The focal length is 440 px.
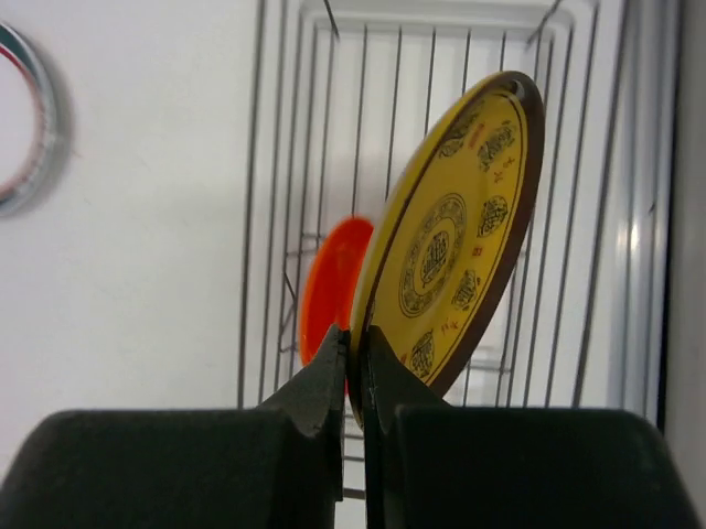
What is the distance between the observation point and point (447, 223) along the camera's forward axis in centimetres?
18.6

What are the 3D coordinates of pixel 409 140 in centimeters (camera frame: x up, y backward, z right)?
(11.4, -39.7, 5.4)

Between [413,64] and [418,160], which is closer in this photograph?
[418,160]

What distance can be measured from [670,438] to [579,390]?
11.3 cm

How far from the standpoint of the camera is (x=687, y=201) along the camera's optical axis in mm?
393

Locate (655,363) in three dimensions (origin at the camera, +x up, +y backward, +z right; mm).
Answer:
(-96, -414, 298)

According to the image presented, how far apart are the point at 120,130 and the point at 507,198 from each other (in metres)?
0.381

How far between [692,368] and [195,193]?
0.499m

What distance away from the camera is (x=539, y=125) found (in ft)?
0.624

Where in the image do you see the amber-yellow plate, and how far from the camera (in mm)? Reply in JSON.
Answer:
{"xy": [453, 247], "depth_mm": 198}

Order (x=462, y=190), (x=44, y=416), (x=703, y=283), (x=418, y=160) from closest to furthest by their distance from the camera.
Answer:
(x=418, y=160) → (x=462, y=190) → (x=703, y=283) → (x=44, y=416)

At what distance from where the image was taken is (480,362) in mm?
410

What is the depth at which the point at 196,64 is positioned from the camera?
1.338ft

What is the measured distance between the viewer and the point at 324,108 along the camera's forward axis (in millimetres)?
403

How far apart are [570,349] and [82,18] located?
560mm

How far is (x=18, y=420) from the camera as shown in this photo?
0.463 m

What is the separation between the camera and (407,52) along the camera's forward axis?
392mm
